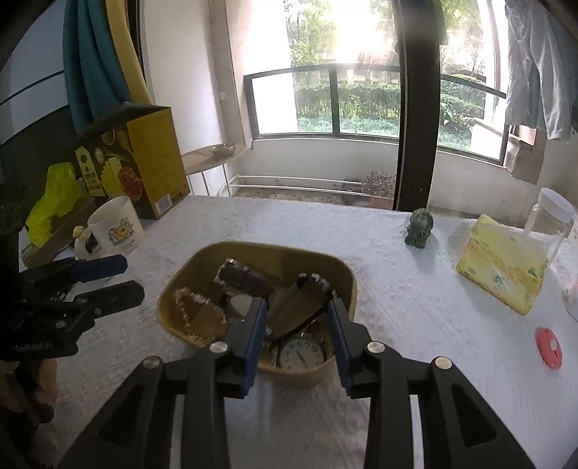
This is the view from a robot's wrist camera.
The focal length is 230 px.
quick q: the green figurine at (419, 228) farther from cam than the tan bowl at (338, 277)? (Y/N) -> Y
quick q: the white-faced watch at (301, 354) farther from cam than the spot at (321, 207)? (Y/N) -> N
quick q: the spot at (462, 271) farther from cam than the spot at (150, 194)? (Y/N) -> N
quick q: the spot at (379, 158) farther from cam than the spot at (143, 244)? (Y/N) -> Y
